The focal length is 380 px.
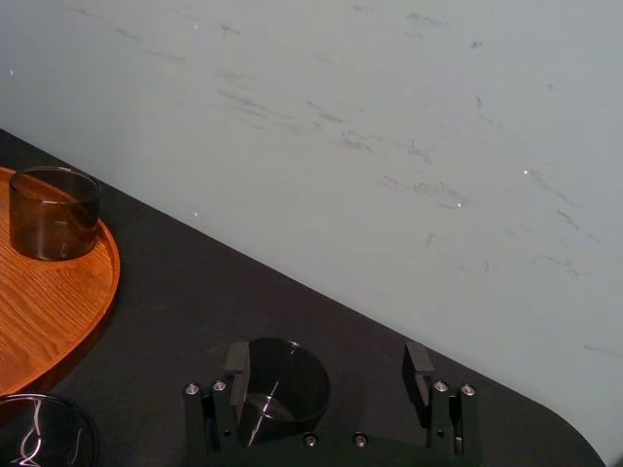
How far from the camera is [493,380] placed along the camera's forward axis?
0.419 metres

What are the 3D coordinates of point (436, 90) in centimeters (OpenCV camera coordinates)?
(11.3, -13.6, 34.9)

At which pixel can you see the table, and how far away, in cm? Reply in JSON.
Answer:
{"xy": [176, 282], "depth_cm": 37.2}

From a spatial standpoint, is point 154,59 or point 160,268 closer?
point 160,268

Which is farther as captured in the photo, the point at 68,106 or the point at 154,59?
the point at 68,106

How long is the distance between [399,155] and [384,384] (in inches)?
8.68

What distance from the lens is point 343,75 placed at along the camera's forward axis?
369mm

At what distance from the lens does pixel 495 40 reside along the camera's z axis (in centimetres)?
32.3

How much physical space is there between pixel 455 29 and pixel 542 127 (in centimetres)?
11.5

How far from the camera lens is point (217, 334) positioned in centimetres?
33.3

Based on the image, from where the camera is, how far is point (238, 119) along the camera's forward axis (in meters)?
0.415

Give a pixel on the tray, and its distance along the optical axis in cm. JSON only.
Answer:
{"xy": [58, 303], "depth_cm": 29.6}

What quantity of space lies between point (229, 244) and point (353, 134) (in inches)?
7.98

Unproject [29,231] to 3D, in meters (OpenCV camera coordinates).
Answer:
(-0.237, -0.007, 0.317)

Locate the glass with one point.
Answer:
(283,384)

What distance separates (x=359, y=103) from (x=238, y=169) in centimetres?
15.5

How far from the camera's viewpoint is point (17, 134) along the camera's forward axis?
52.0 cm

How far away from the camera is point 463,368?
0.416 meters

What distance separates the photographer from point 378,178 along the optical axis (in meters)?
0.393

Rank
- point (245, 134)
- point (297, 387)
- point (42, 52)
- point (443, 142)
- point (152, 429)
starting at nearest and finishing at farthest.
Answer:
1. point (152, 429)
2. point (297, 387)
3. point (443, 142)
4. point (245, 134)
5. point (42, 52)
